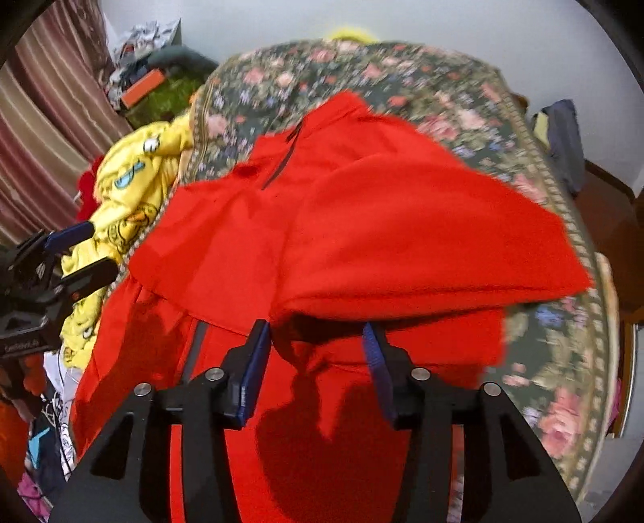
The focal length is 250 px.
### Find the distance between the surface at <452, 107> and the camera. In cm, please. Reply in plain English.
The surface at <452, 107> sits about 30.0 cm away.

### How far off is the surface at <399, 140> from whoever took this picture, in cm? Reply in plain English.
Roughly 23.5 cm from the viewpoint.

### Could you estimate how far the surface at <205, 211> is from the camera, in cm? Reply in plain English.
It's roughly 36.7 cm from the lens.

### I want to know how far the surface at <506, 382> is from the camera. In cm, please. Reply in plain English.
12.2 cm, roughly.

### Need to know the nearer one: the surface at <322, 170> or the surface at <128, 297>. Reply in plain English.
the surface at <322, 170>

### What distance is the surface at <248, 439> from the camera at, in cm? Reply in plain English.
Looks like 12.3 cm.

